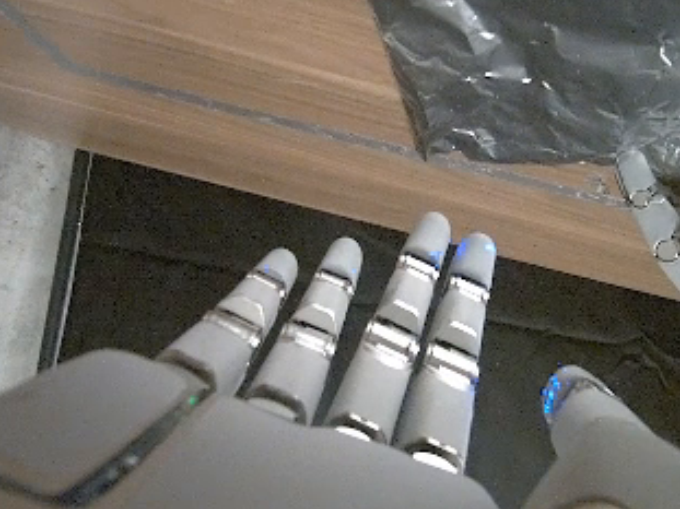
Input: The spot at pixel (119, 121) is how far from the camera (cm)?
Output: 52.6 cm
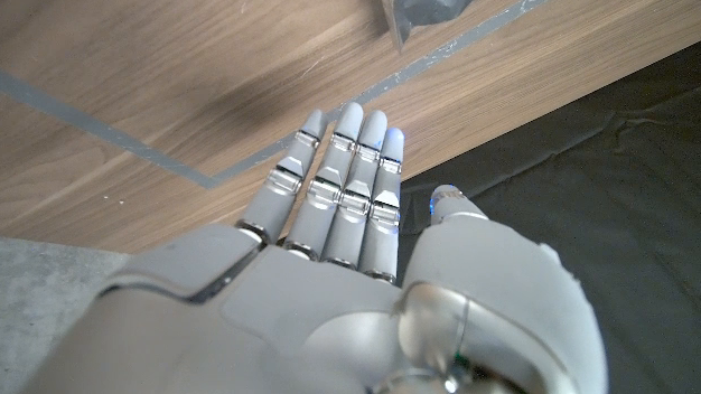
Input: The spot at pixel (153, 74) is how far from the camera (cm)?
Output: 21.0 cm
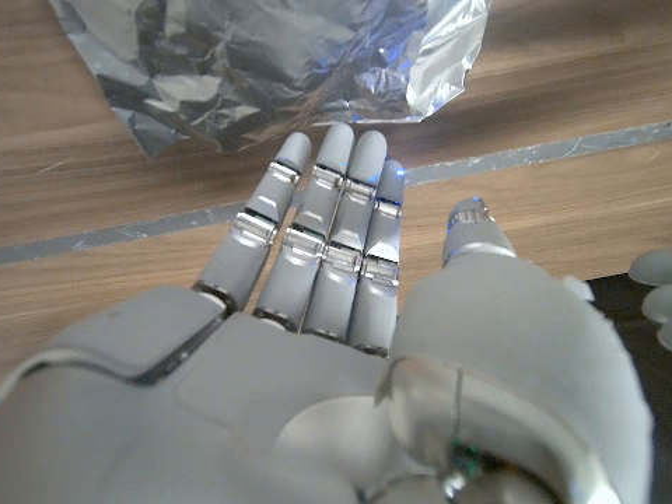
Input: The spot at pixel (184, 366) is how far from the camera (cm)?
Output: 6.3 cm
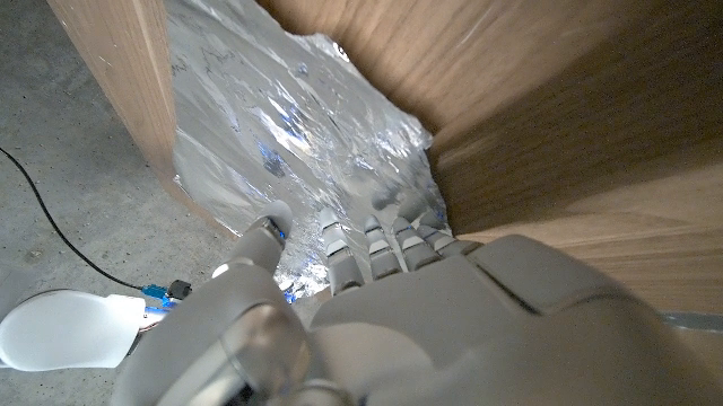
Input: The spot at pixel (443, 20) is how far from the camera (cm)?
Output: 8.4 cm
